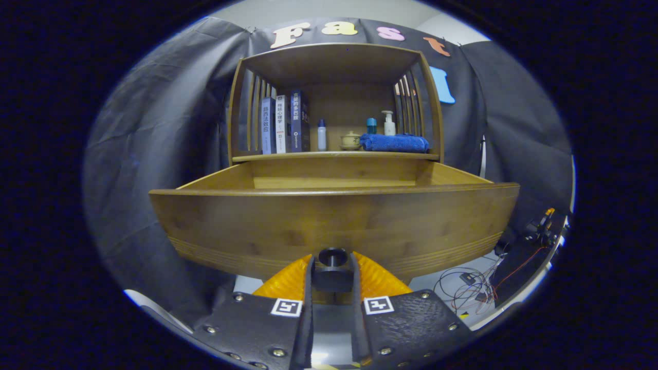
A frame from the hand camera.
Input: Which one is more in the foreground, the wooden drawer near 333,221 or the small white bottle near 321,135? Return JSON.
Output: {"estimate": "wooden drawer"}
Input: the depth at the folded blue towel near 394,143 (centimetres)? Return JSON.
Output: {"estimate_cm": 39.8}
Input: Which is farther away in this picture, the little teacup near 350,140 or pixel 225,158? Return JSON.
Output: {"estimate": "pixel 225,158"}
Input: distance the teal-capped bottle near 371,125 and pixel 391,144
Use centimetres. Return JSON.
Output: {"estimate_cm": 22.7}
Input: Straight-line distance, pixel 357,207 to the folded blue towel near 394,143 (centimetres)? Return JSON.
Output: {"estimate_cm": 34.0}
